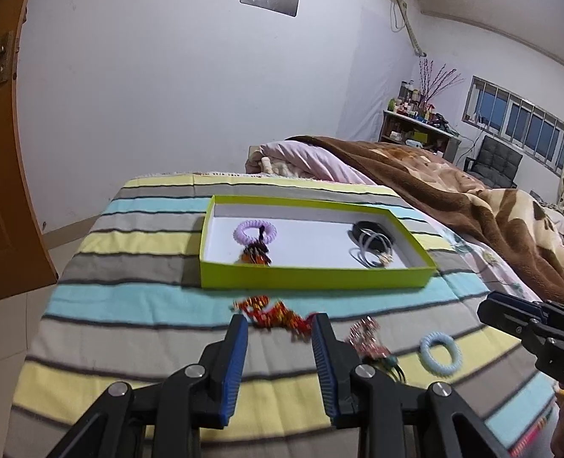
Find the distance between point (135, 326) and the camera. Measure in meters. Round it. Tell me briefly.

From the lens, point (135, 326) is about 0.19 meters away.

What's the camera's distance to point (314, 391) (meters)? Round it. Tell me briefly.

Point (314, 391) is at a depth of 0.17 meters.

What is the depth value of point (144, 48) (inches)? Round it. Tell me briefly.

Point (144, 48) has a depth from the camera of 34 inches.

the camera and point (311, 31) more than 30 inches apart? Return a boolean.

true

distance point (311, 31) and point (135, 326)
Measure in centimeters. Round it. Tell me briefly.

The 3D distance between point (311, 31) and point (135, 326) comes to 182 centimeters.

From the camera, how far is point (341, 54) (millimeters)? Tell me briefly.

From the viewpoint of this photo, point (341, 54) is 1579 millimeters away.

